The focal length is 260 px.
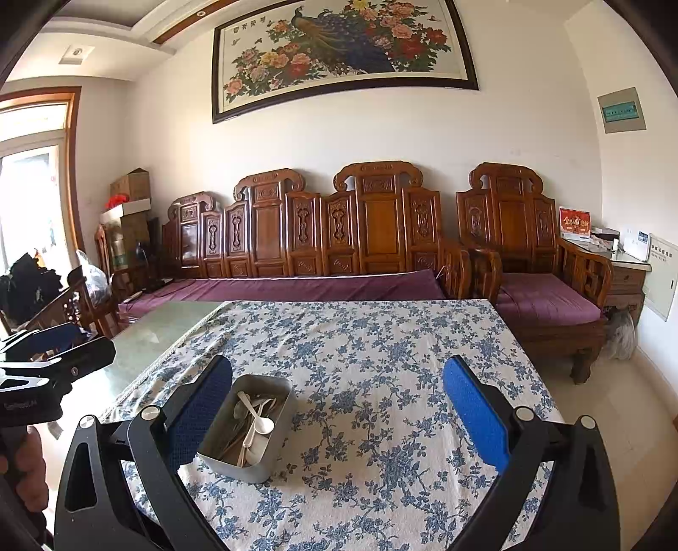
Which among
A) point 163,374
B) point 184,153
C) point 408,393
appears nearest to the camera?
point 408,393

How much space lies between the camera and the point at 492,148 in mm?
1215

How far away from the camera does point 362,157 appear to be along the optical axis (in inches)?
56.04

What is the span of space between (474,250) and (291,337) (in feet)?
2.587

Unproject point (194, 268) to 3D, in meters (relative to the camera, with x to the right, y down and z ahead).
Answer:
(-1.088, -0.133, 1.779)

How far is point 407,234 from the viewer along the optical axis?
1420 mm

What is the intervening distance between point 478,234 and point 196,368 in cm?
148.1

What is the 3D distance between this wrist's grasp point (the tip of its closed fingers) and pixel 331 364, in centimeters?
47.6

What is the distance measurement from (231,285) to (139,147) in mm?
1784

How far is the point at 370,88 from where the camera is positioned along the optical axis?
124.8cm

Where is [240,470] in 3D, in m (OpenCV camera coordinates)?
(-0.137, 0.261, 0.283)

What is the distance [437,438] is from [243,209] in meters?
1.690

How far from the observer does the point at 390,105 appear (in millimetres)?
1270

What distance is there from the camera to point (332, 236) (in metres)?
1.519

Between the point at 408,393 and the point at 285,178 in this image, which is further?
the point at 285,178

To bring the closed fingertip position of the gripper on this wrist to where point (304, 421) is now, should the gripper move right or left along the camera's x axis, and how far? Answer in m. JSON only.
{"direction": "left", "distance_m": 0.062}

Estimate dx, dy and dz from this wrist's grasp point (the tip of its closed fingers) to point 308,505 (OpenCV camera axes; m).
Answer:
(-0.042, 0.268, 0.137)

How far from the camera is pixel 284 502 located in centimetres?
27.0

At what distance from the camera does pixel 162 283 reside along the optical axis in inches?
66.65

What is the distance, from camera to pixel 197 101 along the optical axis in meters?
1.442

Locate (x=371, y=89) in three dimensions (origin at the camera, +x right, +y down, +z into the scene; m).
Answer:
(0.207, -1.198, 1.253)

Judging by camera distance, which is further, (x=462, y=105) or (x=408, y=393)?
(x=462, y=105)

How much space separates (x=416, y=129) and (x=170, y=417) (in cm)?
164.9

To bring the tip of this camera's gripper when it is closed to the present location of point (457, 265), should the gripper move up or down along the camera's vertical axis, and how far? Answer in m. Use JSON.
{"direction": "up", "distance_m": 0.120}

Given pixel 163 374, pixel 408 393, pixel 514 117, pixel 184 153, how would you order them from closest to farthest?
1. pixel 408 393
2. pixel 163 374
3. pixel 514 117
4. pixel 184 153

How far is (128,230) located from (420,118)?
2248 millimetres

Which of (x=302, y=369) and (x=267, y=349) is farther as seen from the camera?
(x=267, y=349)
